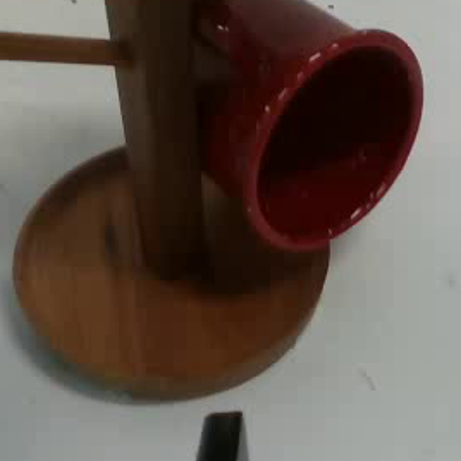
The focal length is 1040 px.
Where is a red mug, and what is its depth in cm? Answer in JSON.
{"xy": [310, 117], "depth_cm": 49.3}
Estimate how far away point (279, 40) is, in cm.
39.8
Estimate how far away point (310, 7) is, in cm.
41.8
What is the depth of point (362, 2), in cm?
62.3
